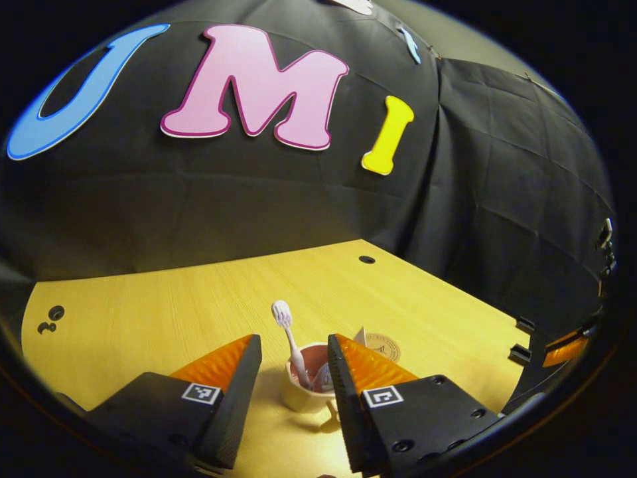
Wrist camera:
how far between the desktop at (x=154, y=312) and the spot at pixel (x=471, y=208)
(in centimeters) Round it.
The spot at pixel (x=471, y=208) lies at a distance from the desktop at (x=154, y=312) of about 119 centimeters.
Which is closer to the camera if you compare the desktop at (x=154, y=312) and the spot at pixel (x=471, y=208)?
Of the spot at pixel (x=471, y=208) and the desktop at (x=154, y=312), the one nearer the lens is the desktop at (x=154, y=312).
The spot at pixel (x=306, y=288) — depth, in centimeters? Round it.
From the viewpoint of this photo, the spot at pixel (x=306, y=288) is 45 centimeters away.
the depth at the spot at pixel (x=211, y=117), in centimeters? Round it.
By my estimate, the spot at pixel (x=211, y=117) is 27 centimeters from the camera.
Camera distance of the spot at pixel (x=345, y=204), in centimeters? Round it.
The spot at pixel (x=345, y=204) lies at roughly 61 centimeters from the camera.
